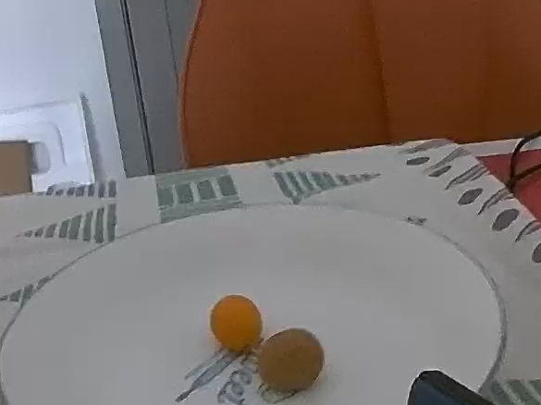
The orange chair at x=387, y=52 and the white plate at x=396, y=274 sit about 52.3 centimeters from each other.
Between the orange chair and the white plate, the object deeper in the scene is the orange chair.
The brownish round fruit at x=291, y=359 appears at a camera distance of 26.8 centimeters.
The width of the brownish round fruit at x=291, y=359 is 2.8 centimeters.
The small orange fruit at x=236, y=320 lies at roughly 30.1 centimeters from the camera.
